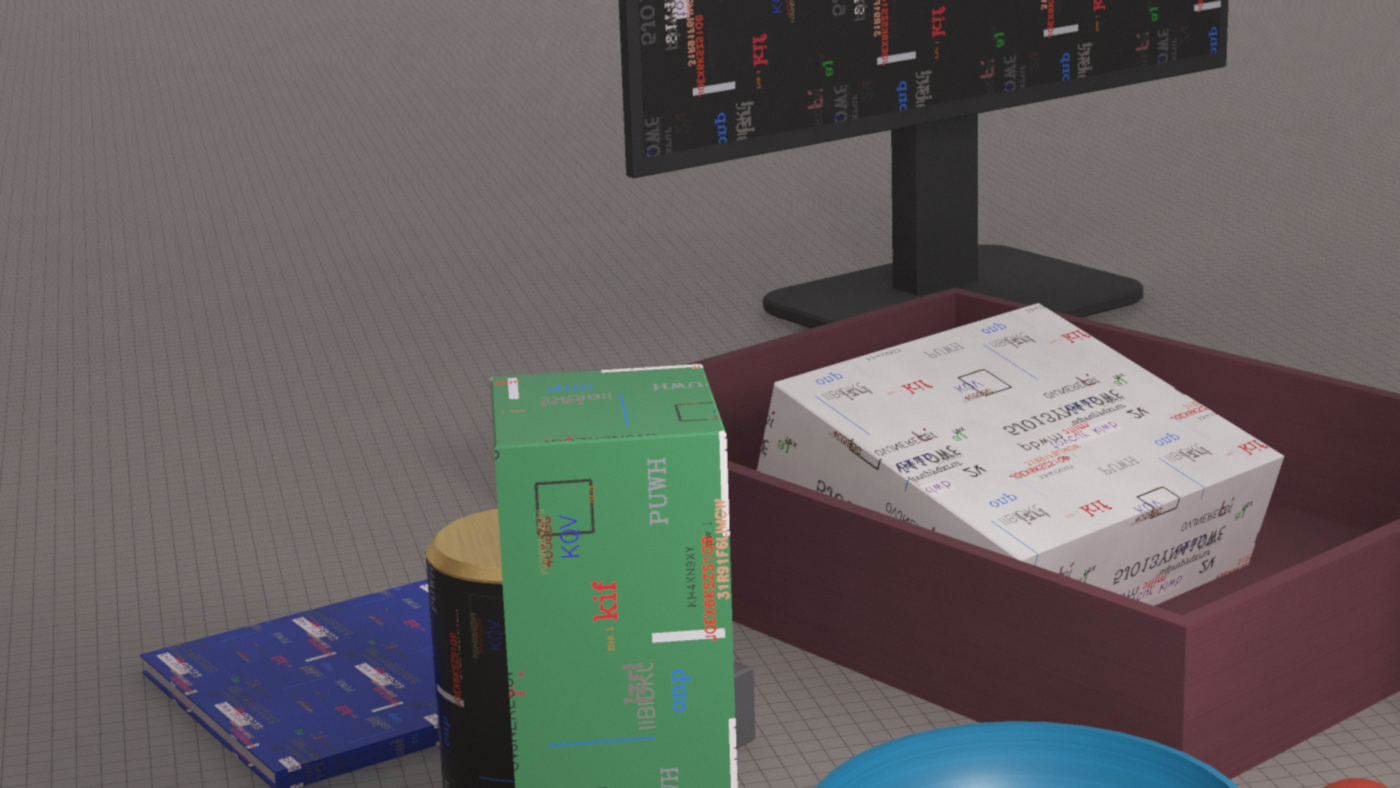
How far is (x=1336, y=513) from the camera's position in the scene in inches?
47.74

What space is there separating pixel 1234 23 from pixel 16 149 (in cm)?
132.7

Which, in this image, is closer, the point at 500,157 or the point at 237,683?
the point at 237,683

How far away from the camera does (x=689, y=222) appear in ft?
6.18

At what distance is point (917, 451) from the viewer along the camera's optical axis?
1.08 meters

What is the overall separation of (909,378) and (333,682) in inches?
11.95

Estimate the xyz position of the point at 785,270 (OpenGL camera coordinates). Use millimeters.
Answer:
(61, 89, -1735)

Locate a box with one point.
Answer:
(1031, 453)

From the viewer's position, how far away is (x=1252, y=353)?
1.50 meters

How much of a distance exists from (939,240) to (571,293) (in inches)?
10.36

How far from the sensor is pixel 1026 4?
1.61 metres

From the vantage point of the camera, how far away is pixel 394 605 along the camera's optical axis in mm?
1135

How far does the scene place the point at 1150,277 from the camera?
1.68 meters

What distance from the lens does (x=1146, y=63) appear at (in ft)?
5.54

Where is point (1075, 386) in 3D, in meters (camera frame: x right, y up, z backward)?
(0.180, 0.004, -1.160)

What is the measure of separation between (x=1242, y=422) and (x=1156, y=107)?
1.06 metres

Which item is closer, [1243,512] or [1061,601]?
[1061,601]

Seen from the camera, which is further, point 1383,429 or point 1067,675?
point 1383,429
